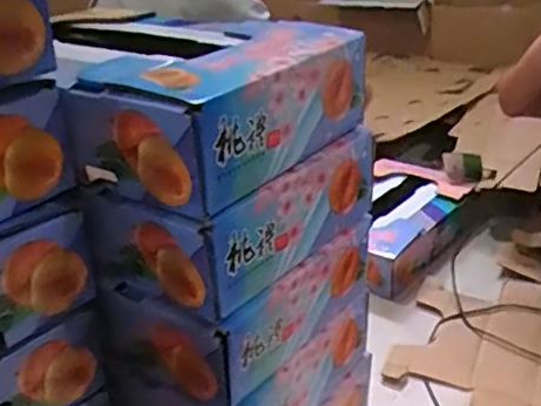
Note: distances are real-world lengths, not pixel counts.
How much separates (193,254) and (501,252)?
986 millimetres

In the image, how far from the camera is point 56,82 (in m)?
0.504

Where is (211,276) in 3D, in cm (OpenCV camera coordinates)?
(-4.6, 5.8, 51.2)

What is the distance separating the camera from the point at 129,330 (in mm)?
593

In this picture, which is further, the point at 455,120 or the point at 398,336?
the point at 455,120

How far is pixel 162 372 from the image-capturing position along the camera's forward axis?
604 millimetres

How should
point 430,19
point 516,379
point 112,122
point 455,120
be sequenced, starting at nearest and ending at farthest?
1. point 112,122
2. point 516,379
3. point 455,120
4. point 430,19

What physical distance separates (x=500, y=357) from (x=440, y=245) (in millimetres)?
327

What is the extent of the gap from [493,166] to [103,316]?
114.5cm

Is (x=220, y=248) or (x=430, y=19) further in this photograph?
(x=430, y=19)

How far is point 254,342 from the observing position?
571 millimetres

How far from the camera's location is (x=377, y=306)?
1166mm

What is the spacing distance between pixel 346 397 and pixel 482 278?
0.606m

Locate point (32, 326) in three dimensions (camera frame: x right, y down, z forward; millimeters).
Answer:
(-194, 101, 527)

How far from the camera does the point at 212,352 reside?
55.4 centimetres

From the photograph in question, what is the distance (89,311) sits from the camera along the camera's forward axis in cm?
57.8

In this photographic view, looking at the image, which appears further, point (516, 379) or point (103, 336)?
point (516, 379)

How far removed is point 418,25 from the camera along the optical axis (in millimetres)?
2542

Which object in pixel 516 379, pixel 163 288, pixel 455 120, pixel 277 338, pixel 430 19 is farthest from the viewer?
pixel 430 19

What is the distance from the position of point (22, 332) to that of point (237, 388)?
187mm

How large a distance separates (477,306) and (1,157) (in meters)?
0.930

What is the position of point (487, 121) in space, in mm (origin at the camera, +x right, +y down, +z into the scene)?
(552, -207, 1677)

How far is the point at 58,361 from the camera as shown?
560 mm
